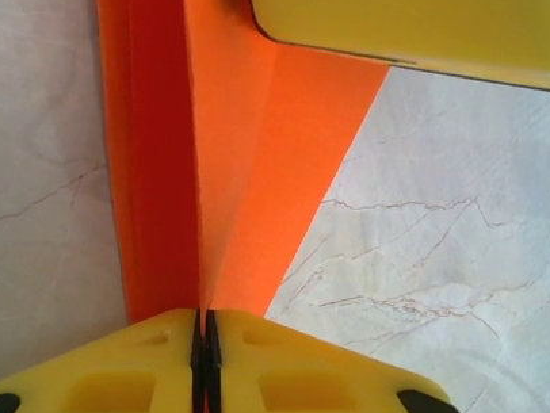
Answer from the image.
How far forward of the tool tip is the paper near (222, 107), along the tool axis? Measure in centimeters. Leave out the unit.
2.1
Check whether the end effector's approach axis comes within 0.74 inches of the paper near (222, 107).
Nope
